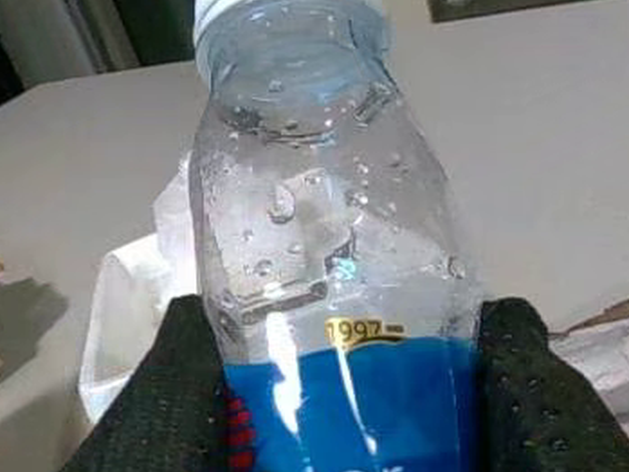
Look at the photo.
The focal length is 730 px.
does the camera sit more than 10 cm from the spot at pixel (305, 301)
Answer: no
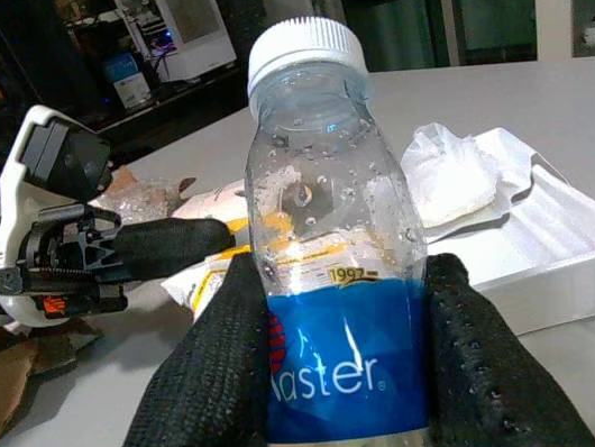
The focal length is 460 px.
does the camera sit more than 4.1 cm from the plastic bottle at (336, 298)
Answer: yes
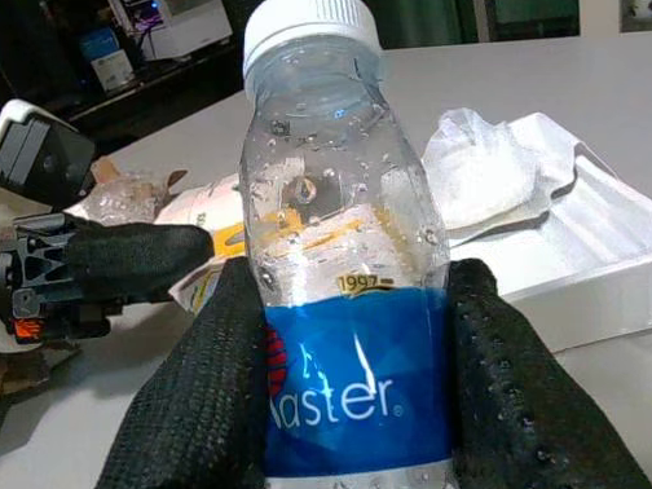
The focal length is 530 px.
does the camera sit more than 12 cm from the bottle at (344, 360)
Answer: no
